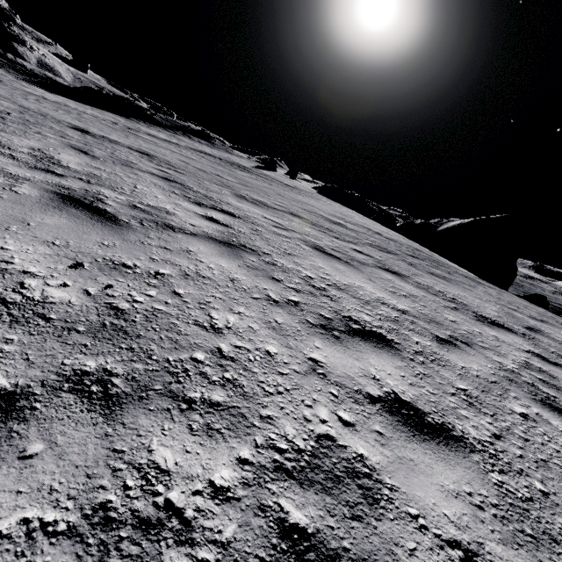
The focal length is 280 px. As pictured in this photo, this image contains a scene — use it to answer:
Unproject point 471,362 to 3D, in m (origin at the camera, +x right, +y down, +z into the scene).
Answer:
(2.18, 0.93, 3.23)

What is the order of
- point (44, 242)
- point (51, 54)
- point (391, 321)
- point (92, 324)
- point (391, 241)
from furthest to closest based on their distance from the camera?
point (51, 54)
point (391, 241)
point (391, 321)
point (44, 242)
point (92, 324)

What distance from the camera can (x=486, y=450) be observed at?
74.3 inches

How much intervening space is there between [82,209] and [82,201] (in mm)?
321

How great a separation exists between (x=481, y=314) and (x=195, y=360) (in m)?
6.09

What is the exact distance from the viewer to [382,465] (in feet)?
4.80

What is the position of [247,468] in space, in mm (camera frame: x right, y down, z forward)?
(-144, 798, 1196)

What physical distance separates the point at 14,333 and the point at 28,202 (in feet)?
7.00

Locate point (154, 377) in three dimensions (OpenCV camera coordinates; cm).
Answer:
(-65, 50, 145)

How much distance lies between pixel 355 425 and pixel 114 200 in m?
4.01

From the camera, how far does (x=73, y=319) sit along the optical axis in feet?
5.27

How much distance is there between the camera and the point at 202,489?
1.06 m

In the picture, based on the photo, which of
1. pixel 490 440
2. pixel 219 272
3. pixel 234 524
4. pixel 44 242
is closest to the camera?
pixel 234 524

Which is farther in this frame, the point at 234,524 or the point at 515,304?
the point at 515,304

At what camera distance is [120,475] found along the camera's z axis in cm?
101

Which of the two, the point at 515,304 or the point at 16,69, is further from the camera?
the point at 16,69

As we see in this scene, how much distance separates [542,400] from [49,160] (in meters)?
7.40

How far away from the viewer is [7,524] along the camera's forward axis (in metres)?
0.80

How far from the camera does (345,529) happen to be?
3.67ft

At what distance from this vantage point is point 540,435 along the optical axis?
2.32 metres

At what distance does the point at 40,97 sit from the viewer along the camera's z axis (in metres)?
15.9

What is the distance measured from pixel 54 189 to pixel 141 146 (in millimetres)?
10148

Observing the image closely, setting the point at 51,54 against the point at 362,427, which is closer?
the point at 362,427
